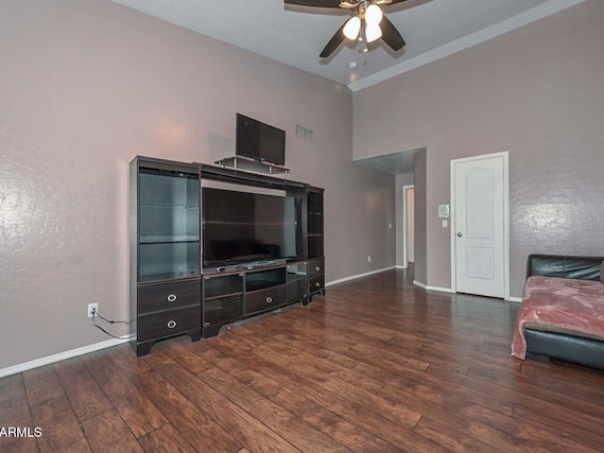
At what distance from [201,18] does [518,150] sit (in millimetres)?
4380

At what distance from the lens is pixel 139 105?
2853 mm

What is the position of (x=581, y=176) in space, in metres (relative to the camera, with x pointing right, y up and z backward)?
(3.47, 0.62, -3.42)

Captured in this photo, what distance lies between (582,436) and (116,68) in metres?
4.33

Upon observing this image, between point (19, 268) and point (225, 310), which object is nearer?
point (19, 268)

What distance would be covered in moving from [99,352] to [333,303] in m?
2.64

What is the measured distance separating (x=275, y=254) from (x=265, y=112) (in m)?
2.03

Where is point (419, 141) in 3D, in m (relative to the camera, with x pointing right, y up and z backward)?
(2.01, 1.45, -4.72)

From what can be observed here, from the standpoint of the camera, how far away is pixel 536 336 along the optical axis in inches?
85.4

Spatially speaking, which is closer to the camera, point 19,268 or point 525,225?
point 19,268

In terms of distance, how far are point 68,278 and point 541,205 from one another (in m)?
5.41

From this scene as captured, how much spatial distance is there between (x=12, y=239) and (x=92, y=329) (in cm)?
97

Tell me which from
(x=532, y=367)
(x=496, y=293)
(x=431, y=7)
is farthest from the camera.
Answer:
(x=496, y=293)

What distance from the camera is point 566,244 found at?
3513 millimetres

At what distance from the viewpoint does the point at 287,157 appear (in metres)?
4.33

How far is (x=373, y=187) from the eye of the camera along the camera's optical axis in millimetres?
6199

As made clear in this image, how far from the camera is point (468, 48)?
4167mm

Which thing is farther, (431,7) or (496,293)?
(496,293)

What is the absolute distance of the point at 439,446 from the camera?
136cm

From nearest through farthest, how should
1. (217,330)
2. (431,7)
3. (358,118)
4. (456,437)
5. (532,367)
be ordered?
(456,437)
(532,367)
(217,330)
(431,7)
(358,118)

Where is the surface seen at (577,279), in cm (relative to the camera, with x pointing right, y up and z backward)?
(311, -60, -310)

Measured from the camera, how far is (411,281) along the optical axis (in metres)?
5.33

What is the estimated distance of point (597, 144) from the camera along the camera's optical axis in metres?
3.32
